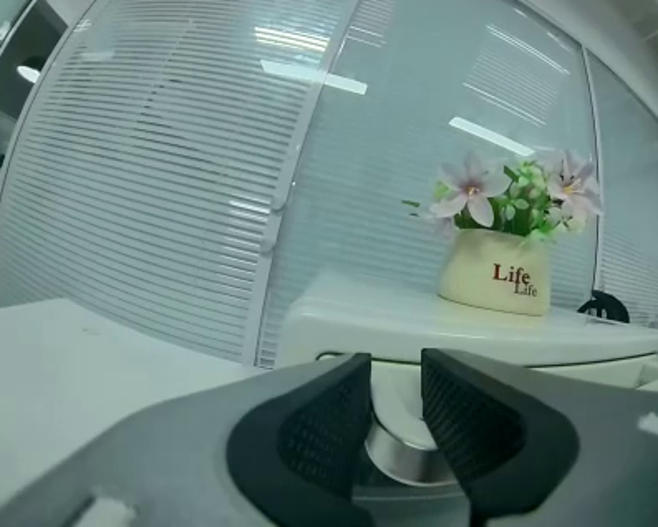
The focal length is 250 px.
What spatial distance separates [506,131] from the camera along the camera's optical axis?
57.8 cm

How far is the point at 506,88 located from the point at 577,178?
2.518 feet

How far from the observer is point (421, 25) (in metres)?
0.559

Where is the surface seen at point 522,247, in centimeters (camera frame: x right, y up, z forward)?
(18.3, 1.1, 19.2)

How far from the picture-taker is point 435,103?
57.2 cm

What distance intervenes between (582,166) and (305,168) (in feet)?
1.776

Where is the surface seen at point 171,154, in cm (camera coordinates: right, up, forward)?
(-41.0, 25.7, 57.5)

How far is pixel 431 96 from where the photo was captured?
57.1 cm

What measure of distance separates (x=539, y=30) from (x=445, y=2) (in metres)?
0.508

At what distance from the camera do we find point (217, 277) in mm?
590

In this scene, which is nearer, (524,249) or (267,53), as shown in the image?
(524,249)

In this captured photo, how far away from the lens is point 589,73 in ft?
1.810

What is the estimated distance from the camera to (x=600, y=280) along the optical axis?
1.966 feet

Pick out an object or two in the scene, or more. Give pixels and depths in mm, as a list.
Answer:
- oven (473, 337): 116 mm

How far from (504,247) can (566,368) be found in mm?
122

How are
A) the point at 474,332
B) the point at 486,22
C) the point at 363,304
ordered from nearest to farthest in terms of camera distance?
the point at 474,332 < the point at 363,304 < the point at 486,22

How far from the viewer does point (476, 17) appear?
555 millimetres

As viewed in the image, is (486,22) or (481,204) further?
(486,22)
